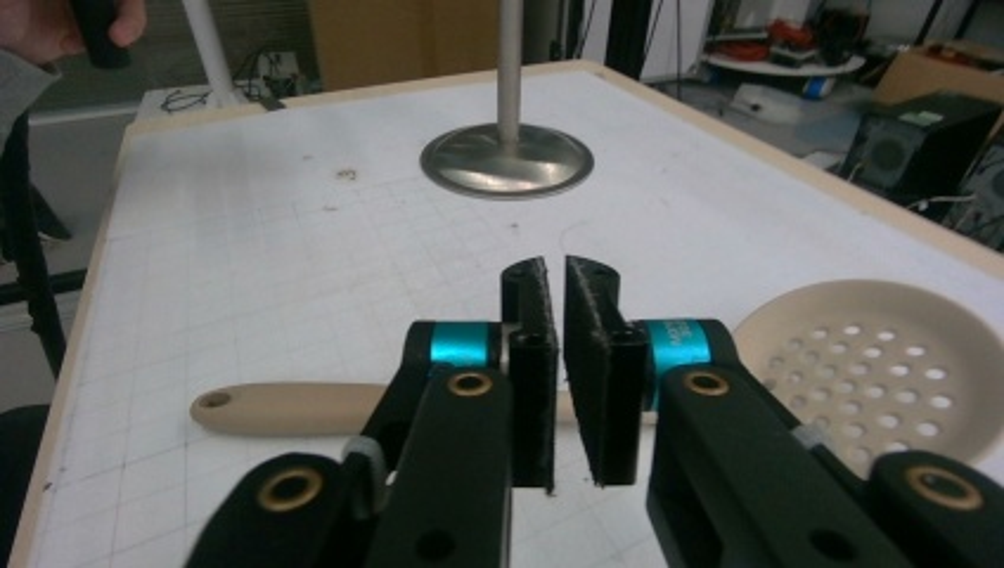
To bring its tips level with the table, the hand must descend 0.117 m.
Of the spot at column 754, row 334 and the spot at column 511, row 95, the spot at column 511, row 95 is higher.
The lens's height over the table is 0.191 m.
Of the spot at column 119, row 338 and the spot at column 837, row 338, the spot at column 837, row 338 is higher.
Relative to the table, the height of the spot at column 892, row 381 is 0.034 m.
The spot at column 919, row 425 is 0.032 m above the table.
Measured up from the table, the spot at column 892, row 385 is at 0.034 m.
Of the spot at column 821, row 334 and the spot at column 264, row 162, the spot at column 821, row 334 is higher.
